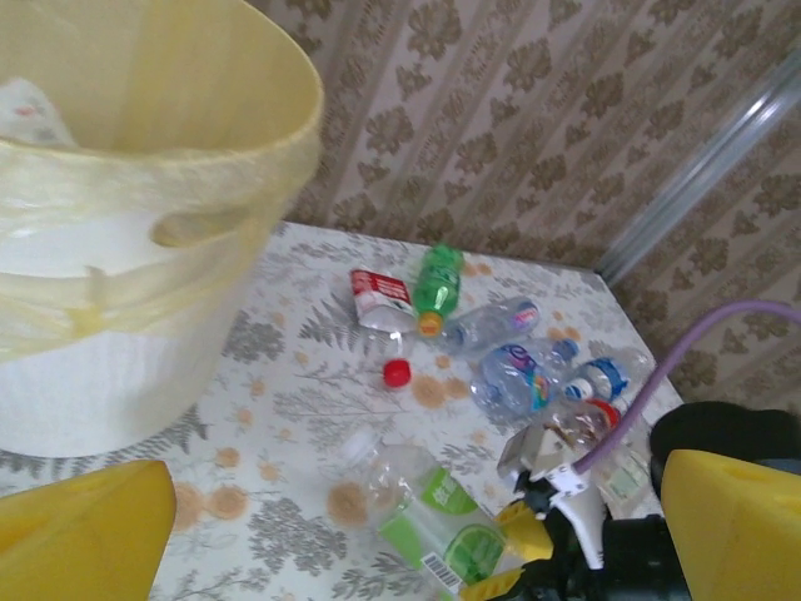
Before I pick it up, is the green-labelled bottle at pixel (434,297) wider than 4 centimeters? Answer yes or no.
Yes
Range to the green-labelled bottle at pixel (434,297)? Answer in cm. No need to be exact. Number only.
63
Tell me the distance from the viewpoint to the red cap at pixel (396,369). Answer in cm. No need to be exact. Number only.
53
